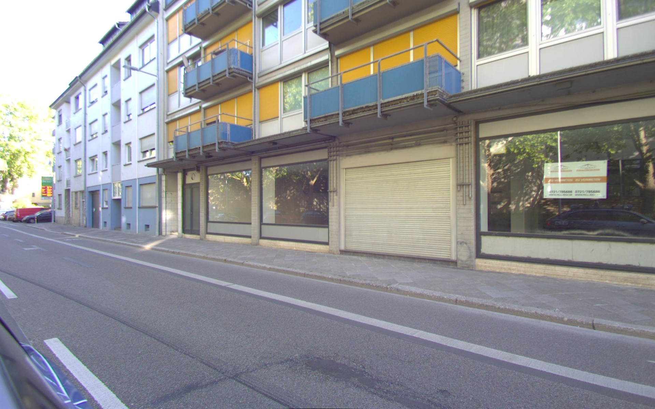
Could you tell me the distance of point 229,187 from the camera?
16775mm

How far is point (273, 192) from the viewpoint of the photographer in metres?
13.6

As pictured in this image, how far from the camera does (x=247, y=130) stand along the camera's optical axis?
13.1 m

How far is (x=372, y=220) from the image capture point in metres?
9.73

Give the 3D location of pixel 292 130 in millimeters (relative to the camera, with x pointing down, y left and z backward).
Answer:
(-2480, 1045, -11972)

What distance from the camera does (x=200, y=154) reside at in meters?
13.4

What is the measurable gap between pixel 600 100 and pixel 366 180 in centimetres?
539

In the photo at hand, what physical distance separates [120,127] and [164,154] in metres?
7.66

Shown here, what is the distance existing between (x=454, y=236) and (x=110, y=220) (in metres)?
24.8

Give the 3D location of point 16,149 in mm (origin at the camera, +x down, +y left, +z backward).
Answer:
(-10904, 63495, -70623)

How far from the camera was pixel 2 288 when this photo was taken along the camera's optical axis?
6.71 meters

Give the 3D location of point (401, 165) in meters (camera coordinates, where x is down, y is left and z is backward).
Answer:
(-1.00, -2.12, -9.15)

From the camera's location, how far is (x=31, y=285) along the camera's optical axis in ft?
22.9

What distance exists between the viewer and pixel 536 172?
13604 millimetres

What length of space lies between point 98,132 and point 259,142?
72.2ft

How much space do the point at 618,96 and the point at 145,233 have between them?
2144 centimetres

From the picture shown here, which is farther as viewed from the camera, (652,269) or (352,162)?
(352,162)

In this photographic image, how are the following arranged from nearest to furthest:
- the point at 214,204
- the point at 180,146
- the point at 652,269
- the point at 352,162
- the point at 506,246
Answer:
1. the point at 652,269
2. the point at 506,246
3. the point at 352,162
4. the point at 180,146
5. the point at 214,204

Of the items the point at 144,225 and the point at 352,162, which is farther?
the point at 144,225

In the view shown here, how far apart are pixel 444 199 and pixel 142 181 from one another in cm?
1859

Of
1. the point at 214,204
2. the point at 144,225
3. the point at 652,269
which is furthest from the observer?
the point at 144,225

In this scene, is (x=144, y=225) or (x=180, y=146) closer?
(x=180, y=146)

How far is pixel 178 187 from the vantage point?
17.4 metres
